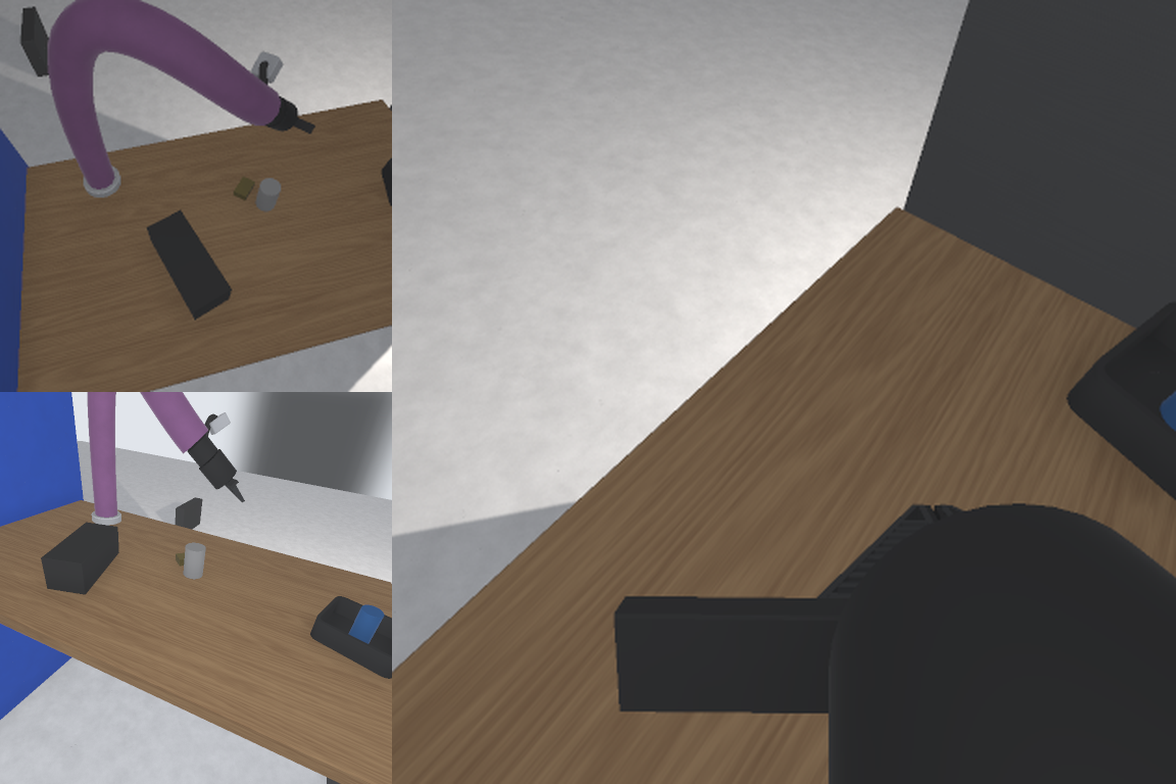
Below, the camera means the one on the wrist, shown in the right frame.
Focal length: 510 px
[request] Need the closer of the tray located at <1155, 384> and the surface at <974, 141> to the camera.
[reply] The tray located at <1155, 384>.
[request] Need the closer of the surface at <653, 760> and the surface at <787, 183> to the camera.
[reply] The surface at <653, 760>.
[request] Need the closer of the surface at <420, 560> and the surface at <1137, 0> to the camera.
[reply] The surface at <1137, 0>.
